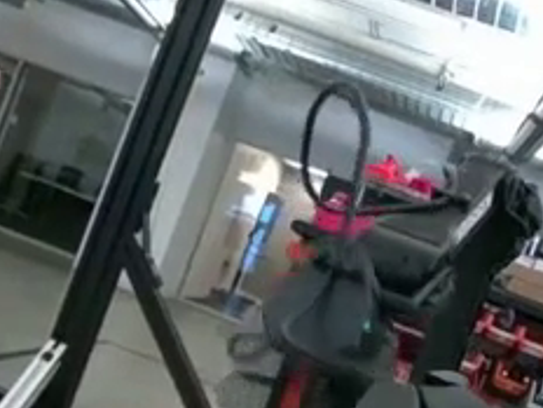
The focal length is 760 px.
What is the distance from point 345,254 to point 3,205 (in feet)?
15.041

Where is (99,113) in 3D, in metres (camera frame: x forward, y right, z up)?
(4.804, -1.033, 0.538)

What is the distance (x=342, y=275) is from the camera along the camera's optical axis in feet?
1.445

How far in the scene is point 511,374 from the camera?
209.2cm

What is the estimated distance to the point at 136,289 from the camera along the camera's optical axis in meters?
0.764

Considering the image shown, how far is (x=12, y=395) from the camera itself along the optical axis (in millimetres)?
714

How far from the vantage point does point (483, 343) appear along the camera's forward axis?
210.5cm

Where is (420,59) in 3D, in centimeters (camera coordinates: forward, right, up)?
(433.5, 85.4, 81.2)

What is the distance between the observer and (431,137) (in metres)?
4.667

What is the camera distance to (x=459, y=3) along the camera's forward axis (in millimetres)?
3822

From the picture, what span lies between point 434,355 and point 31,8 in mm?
4686

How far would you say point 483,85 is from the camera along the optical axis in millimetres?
4272

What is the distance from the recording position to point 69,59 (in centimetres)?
487.2

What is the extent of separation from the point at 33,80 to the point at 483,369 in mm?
3659

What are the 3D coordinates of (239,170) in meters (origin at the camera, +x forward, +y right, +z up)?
(4.781, -0.182, 0.202)
